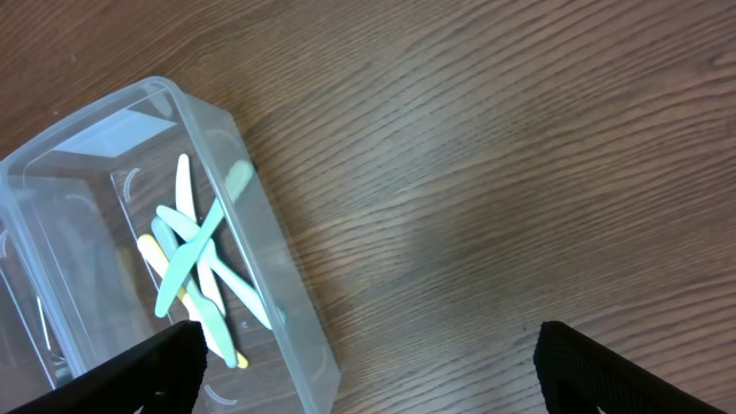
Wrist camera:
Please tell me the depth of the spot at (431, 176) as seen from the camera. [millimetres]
about 338mm
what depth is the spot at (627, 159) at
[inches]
about 12.1in
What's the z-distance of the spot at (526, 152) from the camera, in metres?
about 0.321m
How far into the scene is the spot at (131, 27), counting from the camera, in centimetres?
about 38.3cm
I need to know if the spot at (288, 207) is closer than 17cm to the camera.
no
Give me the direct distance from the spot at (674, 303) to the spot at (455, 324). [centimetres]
about 18.1cm
